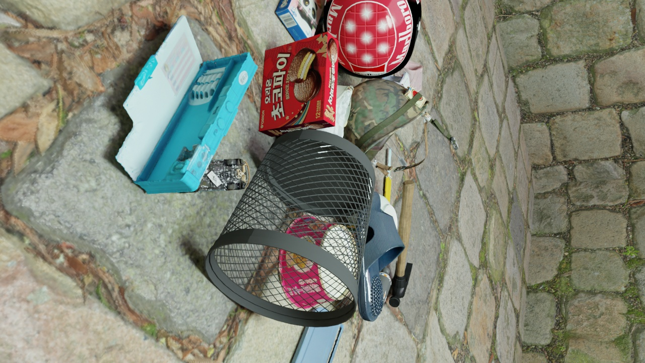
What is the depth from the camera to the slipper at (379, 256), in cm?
93.2
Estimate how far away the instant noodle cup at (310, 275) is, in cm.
86.7
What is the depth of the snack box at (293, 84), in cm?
79.1
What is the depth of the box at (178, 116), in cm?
59.8
